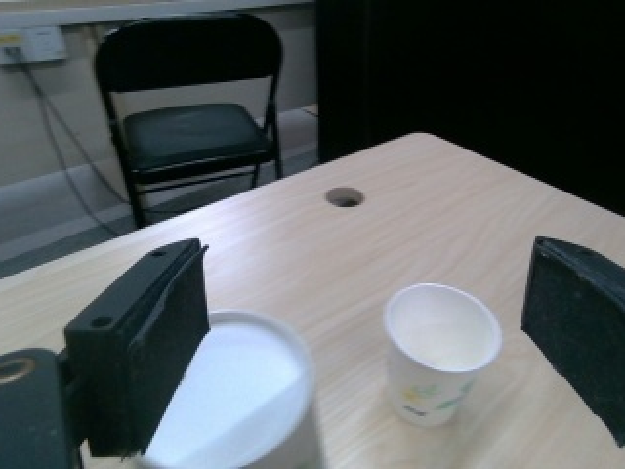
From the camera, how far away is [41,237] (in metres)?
1.360

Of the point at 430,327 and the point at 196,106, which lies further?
the point at 196,106

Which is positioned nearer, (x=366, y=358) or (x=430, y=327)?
(x=430, y=327)

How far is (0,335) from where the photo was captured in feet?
1.151

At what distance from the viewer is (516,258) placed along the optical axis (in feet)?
1.466

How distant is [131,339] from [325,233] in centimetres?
41.2

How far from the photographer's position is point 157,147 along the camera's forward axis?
112.7 cm

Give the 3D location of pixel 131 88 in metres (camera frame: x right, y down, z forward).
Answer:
(-0.410, -0.331, 0.965)

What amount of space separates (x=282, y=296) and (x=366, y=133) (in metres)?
1.319

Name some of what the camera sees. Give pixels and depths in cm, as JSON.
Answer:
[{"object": "cup", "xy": [438, 352], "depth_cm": 31.1}]

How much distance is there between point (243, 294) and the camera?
39.6cm

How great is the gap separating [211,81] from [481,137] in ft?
2.408

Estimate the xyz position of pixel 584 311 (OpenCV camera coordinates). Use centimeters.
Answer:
(4.6, 1.3, 7.0)

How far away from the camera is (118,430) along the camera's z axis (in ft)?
0.212

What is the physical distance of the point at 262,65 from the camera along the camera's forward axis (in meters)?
1.056

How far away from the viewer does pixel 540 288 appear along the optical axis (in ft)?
0.270

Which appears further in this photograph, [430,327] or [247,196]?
[247,196]

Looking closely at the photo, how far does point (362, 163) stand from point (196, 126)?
0.784 metres
